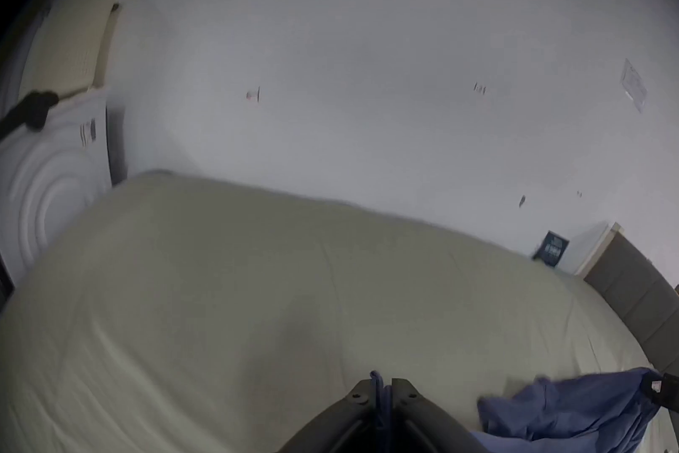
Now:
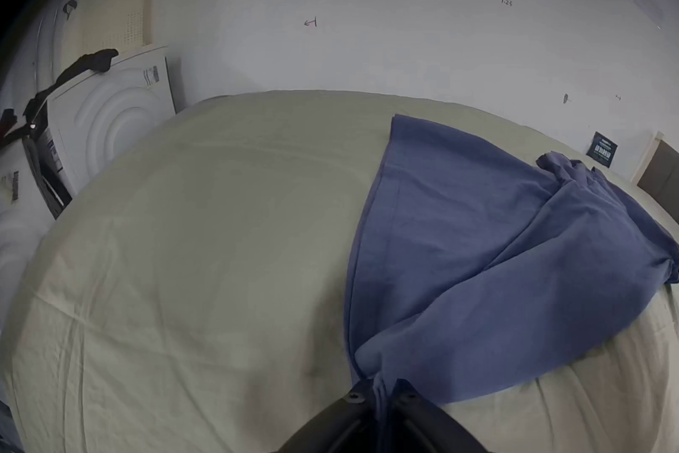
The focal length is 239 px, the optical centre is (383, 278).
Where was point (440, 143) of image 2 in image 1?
hidden
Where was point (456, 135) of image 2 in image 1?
hidden
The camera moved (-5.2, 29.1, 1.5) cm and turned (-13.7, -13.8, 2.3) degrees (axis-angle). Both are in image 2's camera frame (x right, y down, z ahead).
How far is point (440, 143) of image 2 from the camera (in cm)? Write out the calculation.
Match in image 1: hidden, so can't triangulate
Estimated depth ≈ 26.0 cm
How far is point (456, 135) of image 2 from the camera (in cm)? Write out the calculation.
Match in image 1: hidden, so can't triangulate
Estimated depth ≈ 25.4 cm
